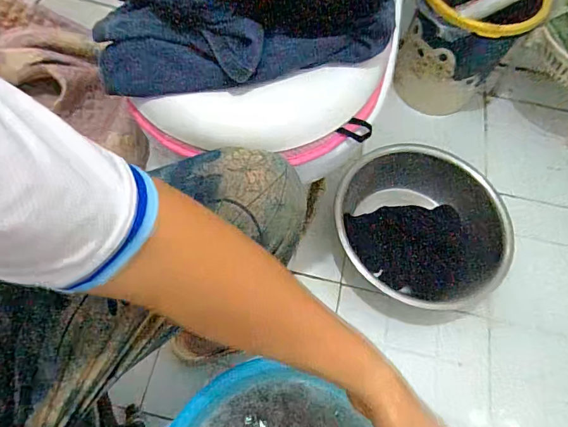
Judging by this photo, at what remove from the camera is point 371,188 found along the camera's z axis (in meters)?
0.857

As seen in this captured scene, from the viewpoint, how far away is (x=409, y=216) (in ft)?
2.737

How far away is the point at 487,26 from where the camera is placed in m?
0.773

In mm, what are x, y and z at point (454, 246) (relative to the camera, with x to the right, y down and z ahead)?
(343, 67, 808)

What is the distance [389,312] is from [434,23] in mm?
576

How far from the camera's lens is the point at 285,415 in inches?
24.47

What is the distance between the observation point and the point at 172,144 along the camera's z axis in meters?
0.429

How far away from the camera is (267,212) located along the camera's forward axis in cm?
33.2

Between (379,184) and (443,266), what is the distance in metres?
0.212

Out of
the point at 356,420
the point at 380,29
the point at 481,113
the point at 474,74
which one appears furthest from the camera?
the point at 481,113

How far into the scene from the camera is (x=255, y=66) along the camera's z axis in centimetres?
41.5

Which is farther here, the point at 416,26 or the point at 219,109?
the point at 416,26

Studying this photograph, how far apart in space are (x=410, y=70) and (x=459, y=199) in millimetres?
333

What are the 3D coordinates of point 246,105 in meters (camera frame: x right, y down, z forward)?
(-0.039, -0.114, 0.424)

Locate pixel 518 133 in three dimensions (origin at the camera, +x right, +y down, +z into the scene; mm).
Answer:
(589, -201, 1009)

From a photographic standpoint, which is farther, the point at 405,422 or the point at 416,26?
the point at 416,26

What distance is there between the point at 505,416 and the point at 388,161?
526mm

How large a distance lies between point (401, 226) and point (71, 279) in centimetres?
70.3

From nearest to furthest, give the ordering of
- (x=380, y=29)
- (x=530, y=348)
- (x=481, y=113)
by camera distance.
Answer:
(x=380, y=29), (x=530, y=348), (x=481, y=113)

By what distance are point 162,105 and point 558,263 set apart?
2.872 feet

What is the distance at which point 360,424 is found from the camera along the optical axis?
0.623 m

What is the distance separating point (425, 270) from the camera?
2.638ft

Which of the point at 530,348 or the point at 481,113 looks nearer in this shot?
the point at 530,348
